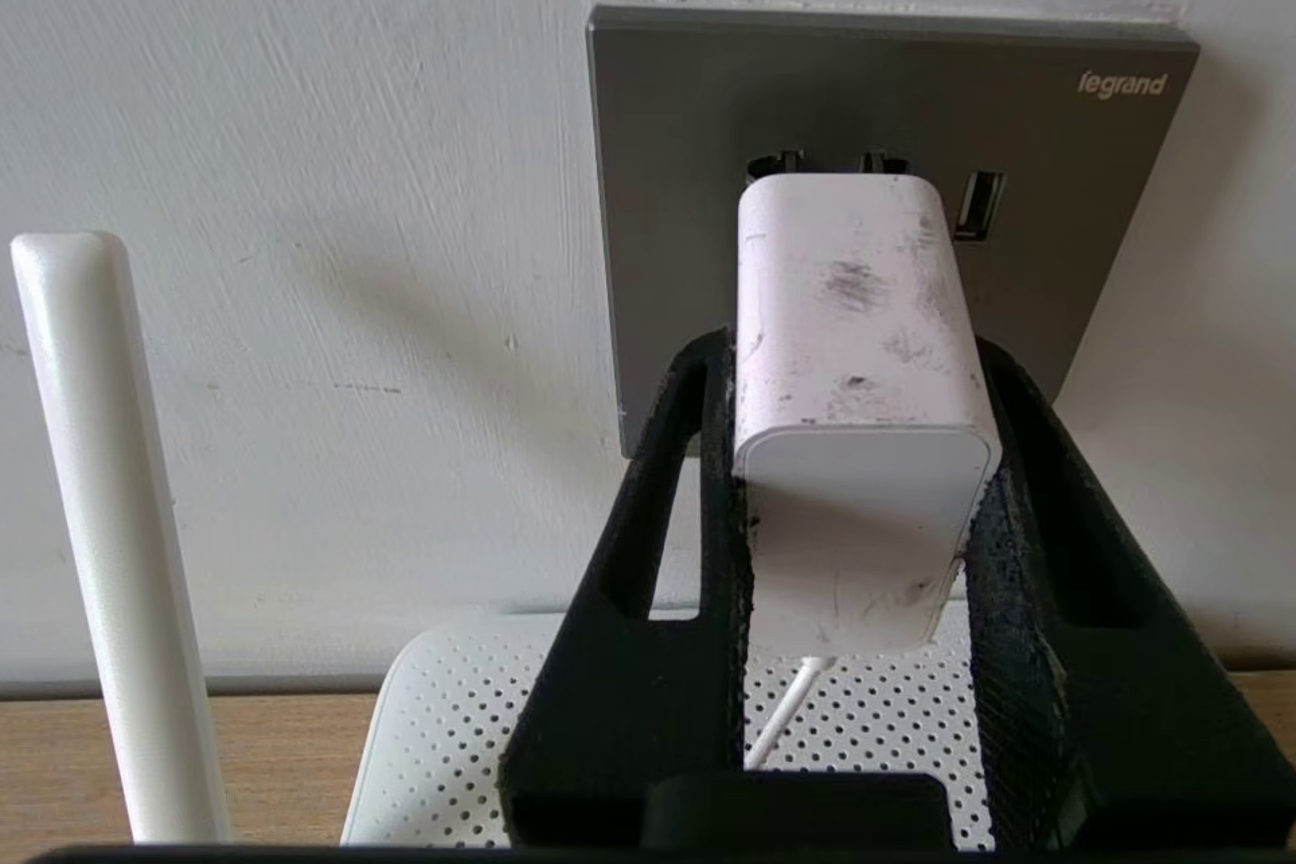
What's the span of the white adapter at (866,444) along its longest direction? Answer in cm. Return JSON.
Answer: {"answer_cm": 7}
which of the dark grey wall socket at (1010,108) and the white adapter at (866,444) does the camera see from farther away
Return JSON.
Answer: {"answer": "dark grey wall socket"}
For a two-finger grasp, how wide is the white adapter at (866,444)? Answer in cm. Return JSON.
Answer: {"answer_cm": 3}
